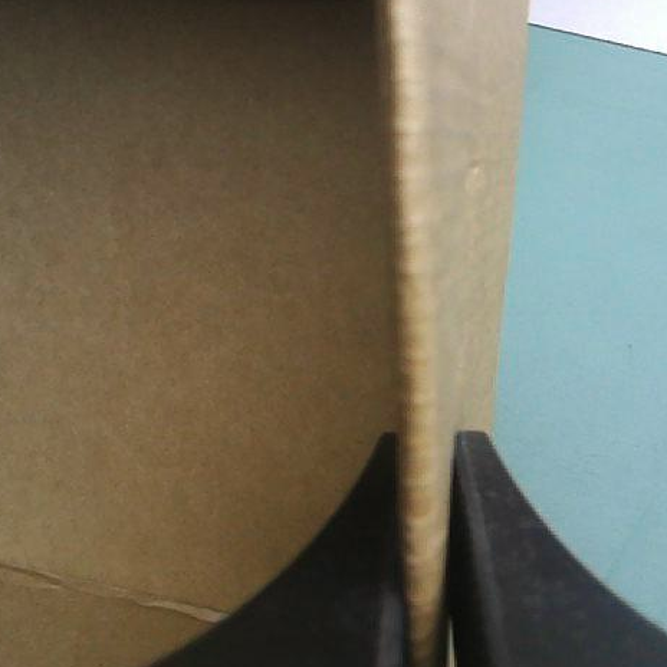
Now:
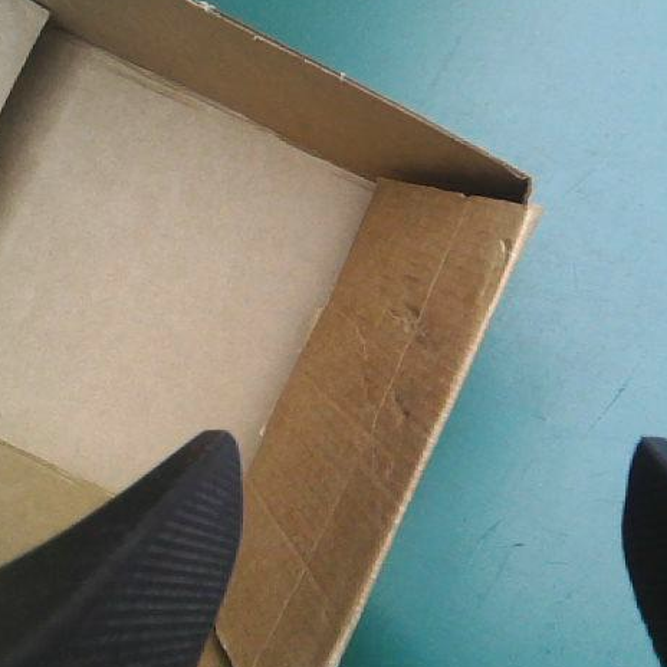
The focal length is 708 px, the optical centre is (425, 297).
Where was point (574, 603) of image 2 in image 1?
out of view
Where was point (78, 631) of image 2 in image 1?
on the gripper
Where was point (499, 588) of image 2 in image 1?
out of view
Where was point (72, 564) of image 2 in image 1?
on the gripper
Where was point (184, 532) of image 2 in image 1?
on the gripper
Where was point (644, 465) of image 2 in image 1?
on the gripper
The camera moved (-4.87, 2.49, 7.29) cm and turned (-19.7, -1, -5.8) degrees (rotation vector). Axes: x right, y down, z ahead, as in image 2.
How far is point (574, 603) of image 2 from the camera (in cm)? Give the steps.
Same point in image 1: out of view, so can't triangulate
Estimated depth: about 31.3 cm
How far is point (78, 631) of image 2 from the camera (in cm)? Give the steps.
Same point in image 1: it moves with the camera, so can't triangulate
Estimated depth: about 6.8 cm
